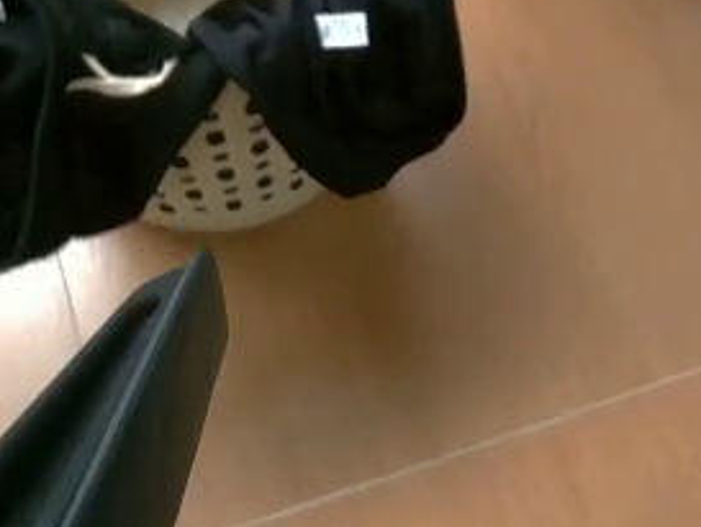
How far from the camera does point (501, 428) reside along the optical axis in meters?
0.772

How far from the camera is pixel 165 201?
773 millimetres

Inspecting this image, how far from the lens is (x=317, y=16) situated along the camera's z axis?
561mm

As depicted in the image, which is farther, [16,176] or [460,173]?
[460,173]

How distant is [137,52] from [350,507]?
0.423m

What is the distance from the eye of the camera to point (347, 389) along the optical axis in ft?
2.596

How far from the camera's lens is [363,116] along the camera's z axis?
1.922 feet

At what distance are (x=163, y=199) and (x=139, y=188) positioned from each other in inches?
7.83

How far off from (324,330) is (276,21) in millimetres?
337

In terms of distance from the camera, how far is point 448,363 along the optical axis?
2.623 feet

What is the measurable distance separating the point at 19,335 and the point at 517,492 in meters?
0.487

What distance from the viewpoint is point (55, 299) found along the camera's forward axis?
32.94 inches

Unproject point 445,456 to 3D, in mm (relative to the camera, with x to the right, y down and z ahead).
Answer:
(90, 180, 763)

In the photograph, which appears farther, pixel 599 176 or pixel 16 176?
pixel 599 176

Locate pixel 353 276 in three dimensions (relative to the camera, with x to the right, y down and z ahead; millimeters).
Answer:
(6, 14, 838)

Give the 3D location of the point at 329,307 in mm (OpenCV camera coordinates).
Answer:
(-16, 44, 826)

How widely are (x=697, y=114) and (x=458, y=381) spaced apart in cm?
42.4

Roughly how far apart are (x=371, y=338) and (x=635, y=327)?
0.267 m

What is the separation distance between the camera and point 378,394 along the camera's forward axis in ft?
2.589

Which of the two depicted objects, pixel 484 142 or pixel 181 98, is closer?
pixel 181 98

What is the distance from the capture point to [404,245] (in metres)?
0.850
